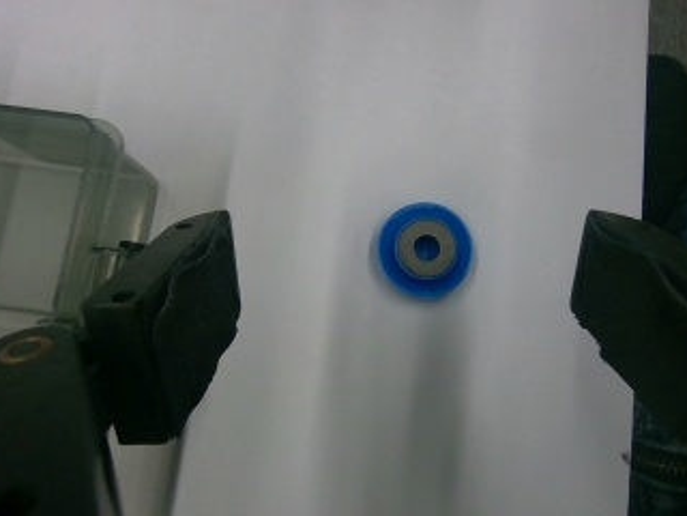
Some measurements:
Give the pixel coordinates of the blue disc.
[426, 248]

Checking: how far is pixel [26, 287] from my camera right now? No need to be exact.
6 in

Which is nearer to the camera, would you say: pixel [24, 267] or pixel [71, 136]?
Pixel [71, 136]

